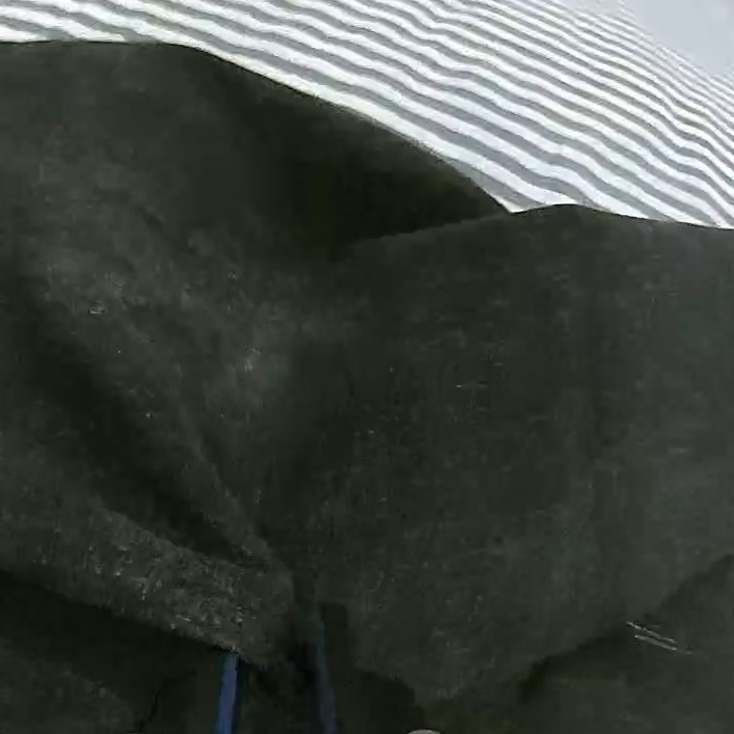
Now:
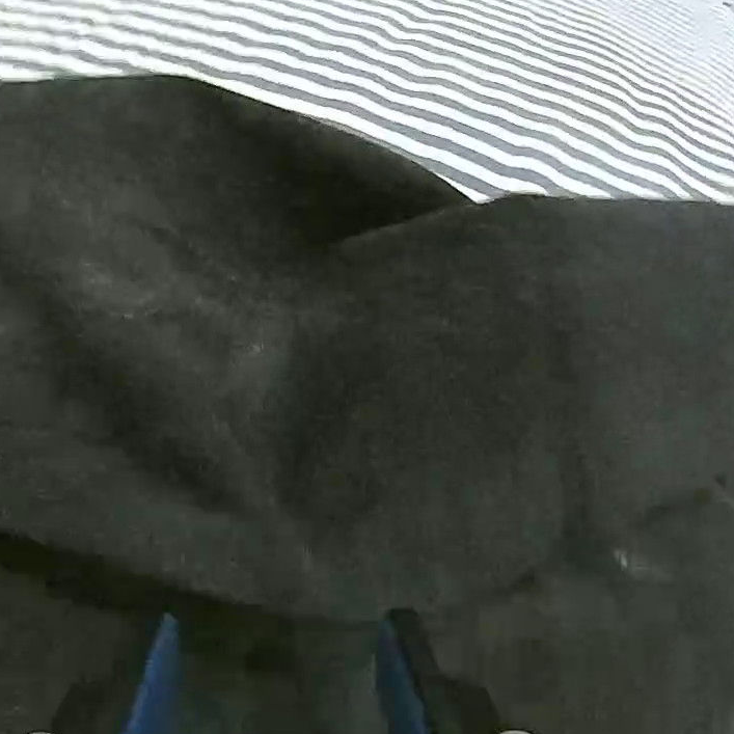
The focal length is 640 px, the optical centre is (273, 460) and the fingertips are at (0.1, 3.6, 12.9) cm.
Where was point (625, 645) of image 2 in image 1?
[634, 718]
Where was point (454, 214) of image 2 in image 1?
[482, 224]
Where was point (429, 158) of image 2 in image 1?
[455, 158]
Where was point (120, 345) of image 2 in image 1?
[93, 338]
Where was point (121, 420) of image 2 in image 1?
[89, 425]
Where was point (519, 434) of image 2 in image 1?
[539, 475]
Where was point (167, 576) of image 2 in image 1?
[132, 609]
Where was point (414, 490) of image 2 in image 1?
[421, 533]
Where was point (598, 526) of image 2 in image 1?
[616, 588]
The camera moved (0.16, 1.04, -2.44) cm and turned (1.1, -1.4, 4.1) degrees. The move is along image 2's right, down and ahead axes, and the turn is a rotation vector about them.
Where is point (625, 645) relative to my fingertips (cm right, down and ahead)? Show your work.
Same point in image 1: (634, 718)
Lens distortion: too large to triangulate
Estimated depth ≈ 16.8 cm
Right of the camera ≈ 10.7 cm
Down from the camera ≈ 5.6 cm
From the fingertips = (right, down, depth) - fingertips = (10.7, 5.6, 16.8) - (0.1, 3.6, 12.9) = (10.6, 2.0, 3.9) cm
If I closed now, would that point be between the fingertips? no
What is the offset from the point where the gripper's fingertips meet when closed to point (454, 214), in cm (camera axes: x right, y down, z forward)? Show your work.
Same point in image 1: (482, 224)
Lens distortion: noticeable, but triangulation still works here
Corrected for the turn = (482, 224) rotated by (-1.1, 1.4, -4.1) degrees = (481, 221)
Disparity in x = 481 - 454 = 27 px
Pixels from centre = 481 - 273 = 208 px
Depth = (focal length * move right - pixels from centre * move ahead) / disparity = (640 * 0.16 - 208 * (-2.44)) / 27 = (102.4 - (-507.52)) / 27 = 609.92 / 27 = 22.6 cm
Right of the camera ≈ 6.9 cm
Down from the camera ≈ -9.4 cm
From the fingertips = (right, down, depth) - fingertips = (6.9, -9.4, 22.6) - (0.1, 3.6, 12.9) = (6.8, -13.0, 9.7) cm
If I closed now, would that point be between the fingertips? no
